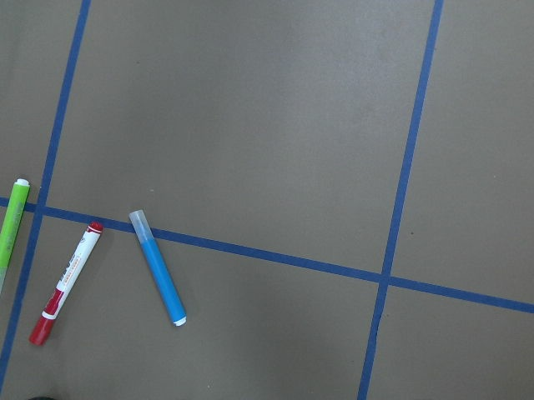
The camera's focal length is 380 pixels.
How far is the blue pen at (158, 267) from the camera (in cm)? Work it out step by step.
Actual size ≈ 13.4 cm
Opposite edges: (135, 211), (181, 324)
Apparent size = √((181 - 135)² + (324 - 211)²) = 122 px
Distance = focal length × actual size / apparent size = 380 × 13.4 / 122 = 41.7 cm
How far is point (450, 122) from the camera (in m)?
0.443
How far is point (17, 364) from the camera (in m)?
0.424
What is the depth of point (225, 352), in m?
0.426
